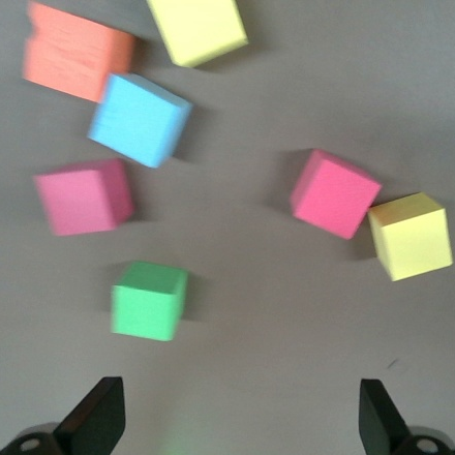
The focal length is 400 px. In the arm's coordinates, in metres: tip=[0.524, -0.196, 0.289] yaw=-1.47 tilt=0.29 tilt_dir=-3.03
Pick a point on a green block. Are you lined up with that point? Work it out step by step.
Green block: pixel (149, 300)
Spot straight below the gripper: (255, 209)
Error right in the picture ≈ -0.113 m
Error up in the picture ≈ -0.081 m
Picture right, in the arm's axes = (cos(yaw), sin(yaw)) = (cos(-1.47), sin(-1.47)) = (0.101, -0.995)
Picture up, in the arm's axes = (-sin(yaw), cos(yaw)) = (0.995, 0.101)
Move = error right * picture right + error up * picture up = -0.113 * (0.101, -0.995) + (-0.081) * (0.995, 0.101) = (-0.092, 0.104) m
Target = tip + move = (0.524, -0.196) + (-0.092, 0.104) = (0.432, -0.092) m
Distance to move = sqrt((-0.092)^2 + 0.104^2) = 0.139 m
Lined up (within 0.02 m)? 0.139 >= 0.02, so no
